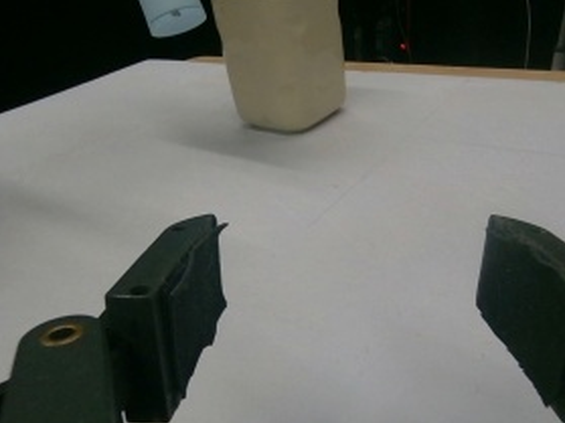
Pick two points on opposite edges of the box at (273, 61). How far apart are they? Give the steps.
True size ≈ 9.4 cm
Edge pixels: (227, 64), (342, 57)
Size in pixels = √((342 − 227)² + (64 − 57)²) = 115 px
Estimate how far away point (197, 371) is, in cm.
17.9
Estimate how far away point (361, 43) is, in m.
1.898
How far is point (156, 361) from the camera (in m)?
0.072
